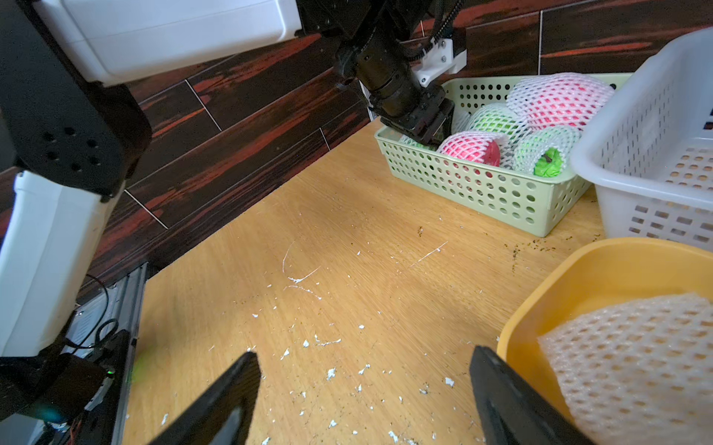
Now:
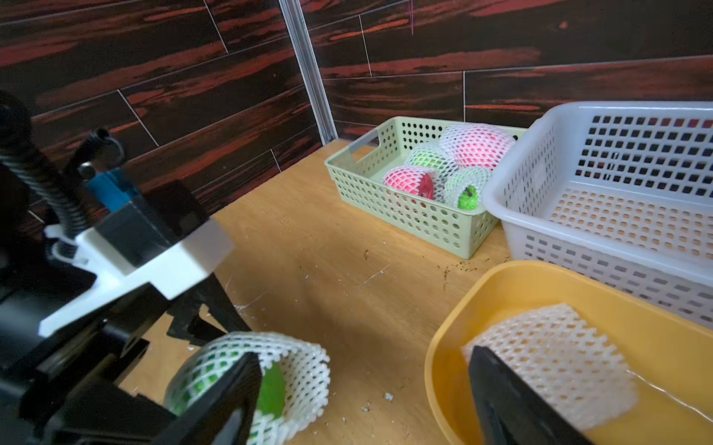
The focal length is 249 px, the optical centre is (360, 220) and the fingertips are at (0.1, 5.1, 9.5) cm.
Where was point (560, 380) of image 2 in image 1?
[688, 389]
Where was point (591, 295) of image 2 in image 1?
out of view
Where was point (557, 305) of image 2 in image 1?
[681, 295]
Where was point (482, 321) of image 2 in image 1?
[567, 309]
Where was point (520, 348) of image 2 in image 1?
[625, 345]
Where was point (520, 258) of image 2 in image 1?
[621, 235]
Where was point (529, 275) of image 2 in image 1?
[637, 256]
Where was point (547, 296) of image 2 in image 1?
[664, 283]
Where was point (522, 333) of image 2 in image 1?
[628, 327]
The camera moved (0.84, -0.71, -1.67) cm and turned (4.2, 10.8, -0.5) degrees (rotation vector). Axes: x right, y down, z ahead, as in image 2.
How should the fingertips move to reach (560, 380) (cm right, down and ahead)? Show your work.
Match in image 1: (688, 389)
Lens distortion: small
Corrected for the turn = (688, 389) rotated by (-4.2, -10.8, 0.5) degrees = (594, 383)
Disparity in x = 594 - 560 = 34 px
Pixels from centre = 594 - 360 = 234 px
Depth = (focal length * move right - pixels from centre * move ahead) / disparity = (249 * 0.84 - 234 * (-1.67)) / 34 = (209.16 - (-390.78)) / 34 = 599.94 / 34 = 17.6 cm
Right of the camera ≈ 14.1 cm
Down from the camera ≈ 10.6 cm
Offset = (right, down, depth) - fingertips = (14.1, 10.6, 17.6) - (0.1, 5.1, 9.5) = (14.0, 5.5, 8.1) cm
Between the fingers? no
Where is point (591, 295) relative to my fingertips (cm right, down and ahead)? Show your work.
Match in image 1: out of view, so can't triangulate
Depth ≈ 20.5 cm
Right of the camera ≈ 19.0 cm
Down from the camera ≈ 5.8 cm
Offset = (right, down, depth) - fingertips = (19.0, 5.8, 20.5) - (0.1, 5.1, 9.5) = (18.9, 0.7, 11.0) cm
Between the fingers? no
